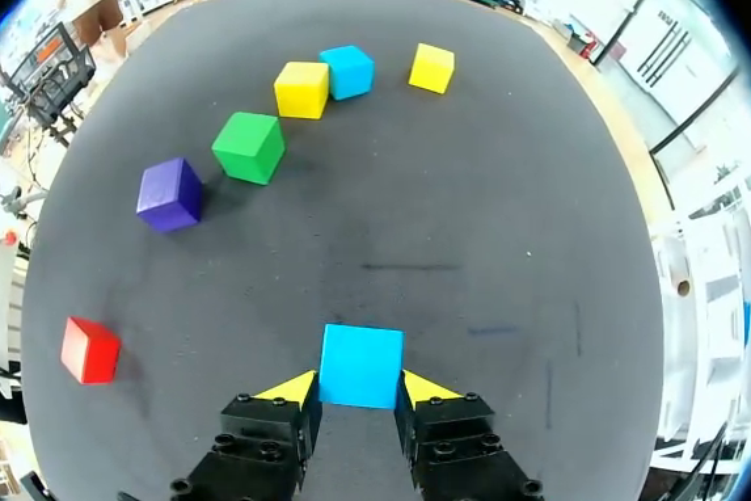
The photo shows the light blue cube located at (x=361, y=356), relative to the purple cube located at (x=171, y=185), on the right.
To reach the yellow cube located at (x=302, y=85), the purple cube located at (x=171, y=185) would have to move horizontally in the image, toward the right.
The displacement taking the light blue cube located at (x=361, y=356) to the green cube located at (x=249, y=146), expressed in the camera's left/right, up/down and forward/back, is 59 mm left, 98 mm up and 24 mm forward.
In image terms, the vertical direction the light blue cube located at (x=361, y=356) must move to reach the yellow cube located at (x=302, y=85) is up.
